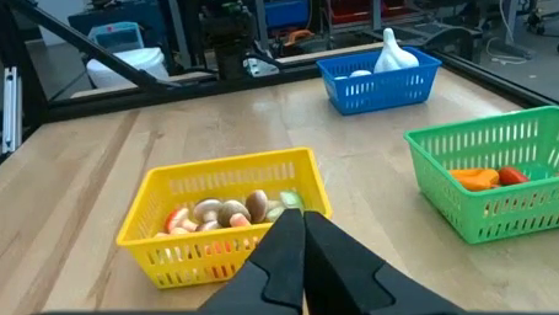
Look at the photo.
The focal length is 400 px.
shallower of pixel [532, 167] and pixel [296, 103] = pixel [532, 167]
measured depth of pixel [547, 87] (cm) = 263.2
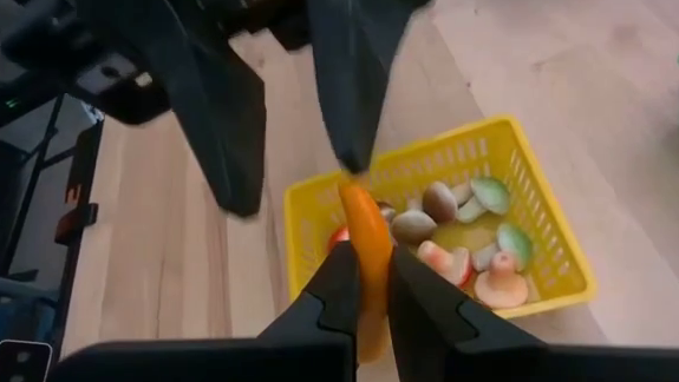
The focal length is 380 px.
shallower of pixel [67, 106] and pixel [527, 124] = pixel [527, 124]
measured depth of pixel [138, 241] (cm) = 37.5
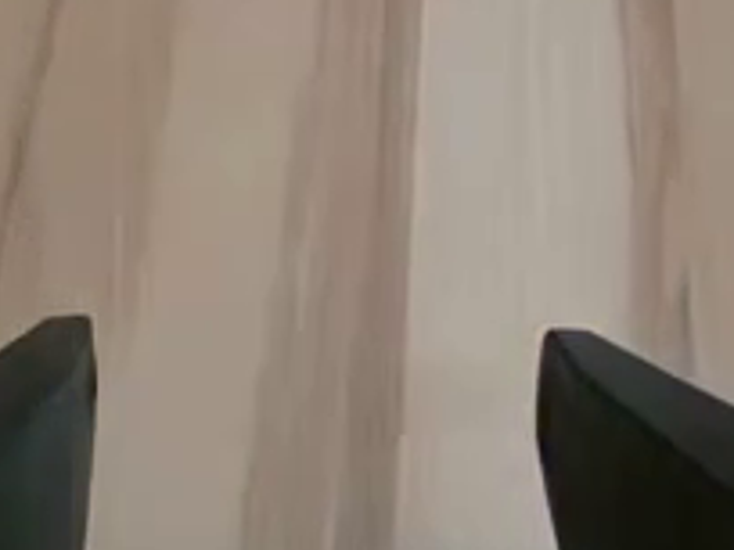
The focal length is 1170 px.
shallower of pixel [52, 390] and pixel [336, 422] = pixel [52, 390]
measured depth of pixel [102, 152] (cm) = 21.1
